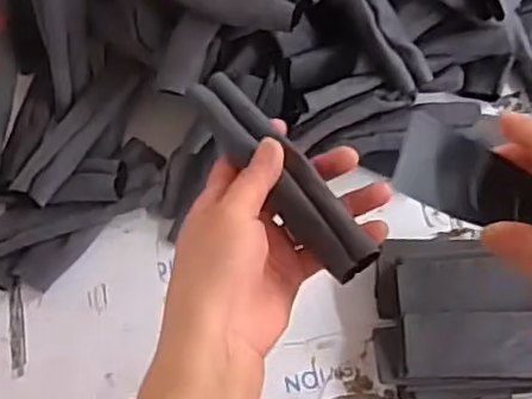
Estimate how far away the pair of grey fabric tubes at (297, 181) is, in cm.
40.5
